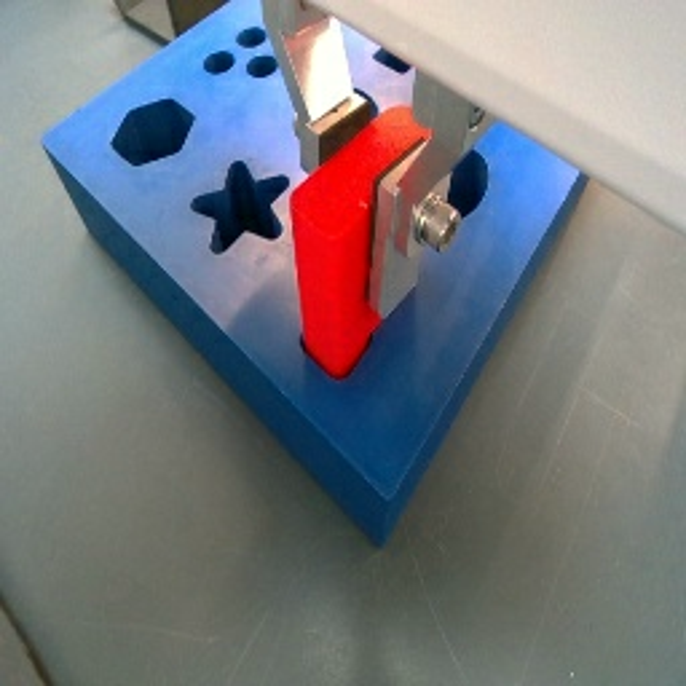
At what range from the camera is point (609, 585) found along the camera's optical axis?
16.9 centimetres

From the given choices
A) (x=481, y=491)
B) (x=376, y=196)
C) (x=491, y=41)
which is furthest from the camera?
(x=481, y=491)

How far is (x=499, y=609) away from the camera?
166mm

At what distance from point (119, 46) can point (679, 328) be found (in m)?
0.425

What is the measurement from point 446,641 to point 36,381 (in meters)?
0.216

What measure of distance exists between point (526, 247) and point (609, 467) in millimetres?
85

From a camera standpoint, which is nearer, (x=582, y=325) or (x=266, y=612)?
(x=266, y=612)

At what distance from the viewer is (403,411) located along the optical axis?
0.149 m

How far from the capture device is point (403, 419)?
14.8 centimetres

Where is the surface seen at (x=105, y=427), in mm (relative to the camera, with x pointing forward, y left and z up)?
(203, 111, -30)

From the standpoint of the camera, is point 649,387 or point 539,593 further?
point 649,387

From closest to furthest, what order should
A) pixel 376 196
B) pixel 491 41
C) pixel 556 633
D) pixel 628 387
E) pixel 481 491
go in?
pixel 491 41 < pixel 376 196 < pixel 556 633 < pixel 481 491 < pixel 628 387

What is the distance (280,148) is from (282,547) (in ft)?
0.468

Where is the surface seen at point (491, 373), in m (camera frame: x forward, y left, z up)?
(0.210, -0.079, -0.010)

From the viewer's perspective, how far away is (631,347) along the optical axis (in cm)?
21.6

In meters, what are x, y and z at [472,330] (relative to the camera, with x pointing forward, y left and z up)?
(0.163, -0.053, 0.004)

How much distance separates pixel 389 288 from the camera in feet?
0.430

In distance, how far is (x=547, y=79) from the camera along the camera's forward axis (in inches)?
2.53

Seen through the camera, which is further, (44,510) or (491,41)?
(44,510)

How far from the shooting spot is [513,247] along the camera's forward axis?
18.0 centimetres

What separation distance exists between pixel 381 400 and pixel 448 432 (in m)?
0.062

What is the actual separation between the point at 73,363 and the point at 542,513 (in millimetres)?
235

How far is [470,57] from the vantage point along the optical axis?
71mm
